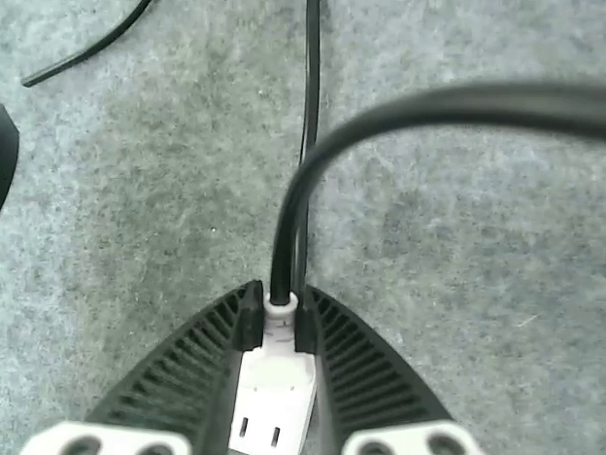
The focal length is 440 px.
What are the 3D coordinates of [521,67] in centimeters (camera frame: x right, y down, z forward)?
(8.1, -5.9, 16.5)

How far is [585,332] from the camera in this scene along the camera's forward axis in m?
0.161

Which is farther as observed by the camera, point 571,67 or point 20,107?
point 20,107

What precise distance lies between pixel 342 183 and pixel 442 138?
1.66 inches

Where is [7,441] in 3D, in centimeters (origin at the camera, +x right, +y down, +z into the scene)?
(-13.5, 9.8, 19.9)

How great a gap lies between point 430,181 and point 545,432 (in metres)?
0.102

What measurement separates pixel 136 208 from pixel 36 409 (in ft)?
0.327

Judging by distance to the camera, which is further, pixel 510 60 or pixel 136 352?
pixel 136 352

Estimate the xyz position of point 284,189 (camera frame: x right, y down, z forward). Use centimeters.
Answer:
(-0.8, -1.6, 18.5)

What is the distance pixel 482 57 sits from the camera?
0.552 ft

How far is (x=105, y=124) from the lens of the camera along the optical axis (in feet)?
0.668

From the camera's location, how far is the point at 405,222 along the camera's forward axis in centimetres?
17.5

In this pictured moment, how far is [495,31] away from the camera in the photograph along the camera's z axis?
167 mm

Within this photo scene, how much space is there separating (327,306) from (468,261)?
73 millimetres

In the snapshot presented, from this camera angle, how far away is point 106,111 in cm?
20.3

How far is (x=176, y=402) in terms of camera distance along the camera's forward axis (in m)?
0.085

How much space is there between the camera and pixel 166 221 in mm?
199

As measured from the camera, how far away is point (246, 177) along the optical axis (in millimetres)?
190

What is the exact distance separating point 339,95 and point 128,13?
105mm

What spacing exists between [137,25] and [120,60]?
0.69 inches
